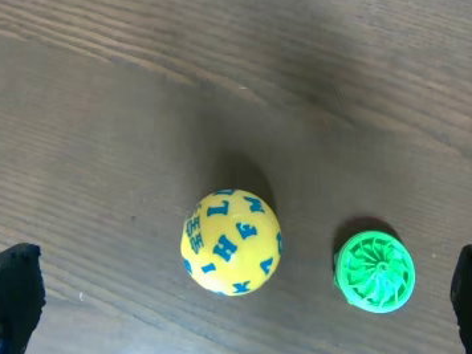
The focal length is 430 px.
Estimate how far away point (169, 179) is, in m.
0.329
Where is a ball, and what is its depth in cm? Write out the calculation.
Location: (231, 243)
Endpoints: (231, 190), (231, 295)
Apparent span = 295 - 190 = 105 px
Physical span ~ 6.2 cm
Depth = focal length * physical span / apparent span = 430 * 6.2 / 105 = 25.4 cm
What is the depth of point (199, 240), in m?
0.256
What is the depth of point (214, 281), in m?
0.256
